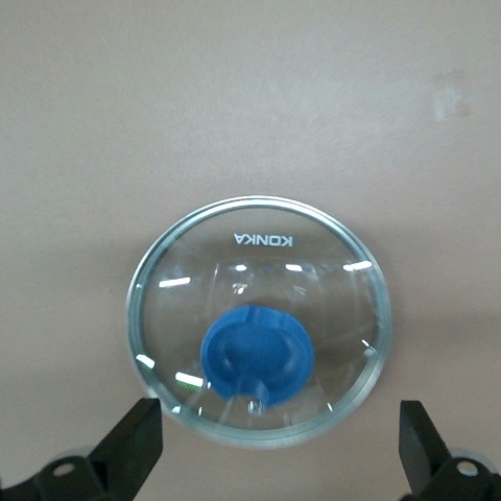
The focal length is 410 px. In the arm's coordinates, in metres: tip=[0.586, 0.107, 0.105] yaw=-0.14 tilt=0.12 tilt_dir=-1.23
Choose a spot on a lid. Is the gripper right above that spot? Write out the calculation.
Lid: at (259, 310)
Spot straight below the gripper: (283, 323)
Error right in the picture ≈ -0.016 m
Error up in the picture ≈ 0.007 m
Picture right, in the arm's axes = (cos(yaw), sin(yaw)) = (cos(-0.14), sin(-0.14)) = (0.990, -0.140)
Picture up, in the arm's axes = (-sin(yaw), cos(yaw)) = (0.140, 0.990)
Move = error right × picture right + error up × picture up = -0.016 × (0.990, -0.140) + 0.007 × (0.140, 0.990) = (-0.015, 0.009) m
Goal = tip + move = (0.586, 0.107) + (-0.015, 0.009) = (0.571, 0.116) m
Length of the move = √((-0.015)² + 0.009²) = 0.017 m
Lined up (within 0.02 m)? 0.017 < 0.02, so yes
